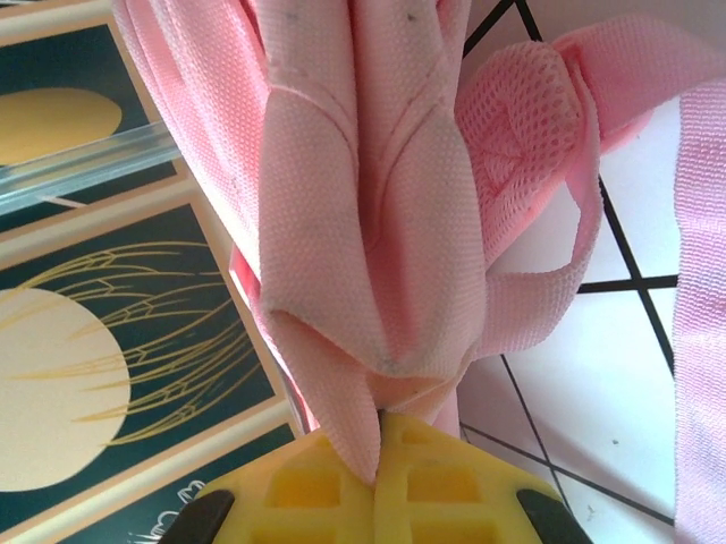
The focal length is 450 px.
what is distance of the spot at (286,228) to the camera Close to 70 mm.
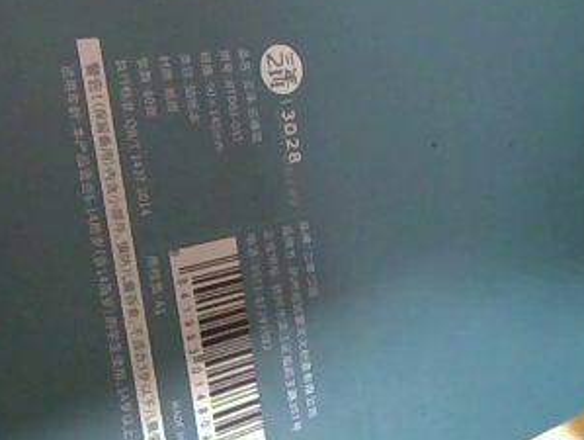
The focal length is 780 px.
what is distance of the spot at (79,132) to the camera Close to 93 mm.
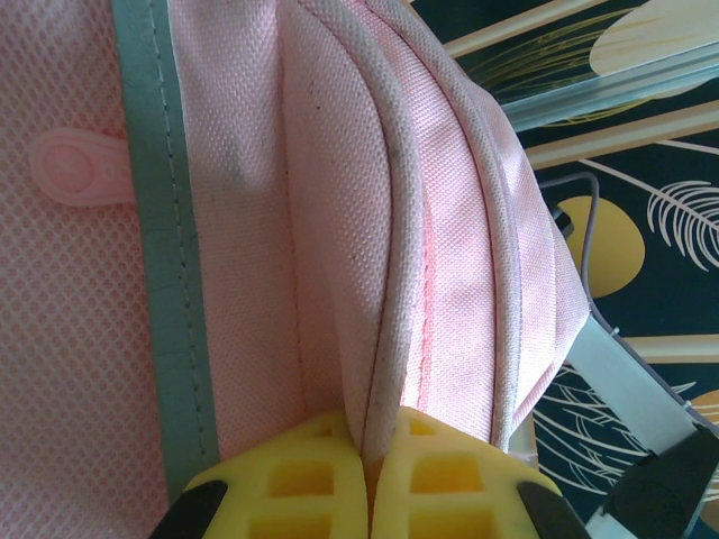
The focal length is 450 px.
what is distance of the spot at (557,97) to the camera Close to 758 mm.
